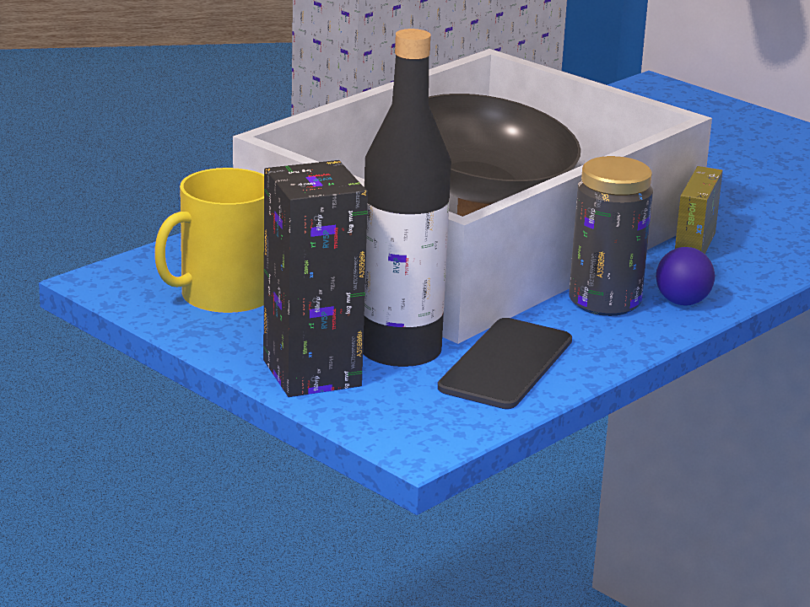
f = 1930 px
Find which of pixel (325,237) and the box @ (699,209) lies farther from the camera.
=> The box @ (699,209).
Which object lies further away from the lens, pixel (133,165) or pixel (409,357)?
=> Pixel (133,165).
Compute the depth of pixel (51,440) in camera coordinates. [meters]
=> Approximately 3.20 m.
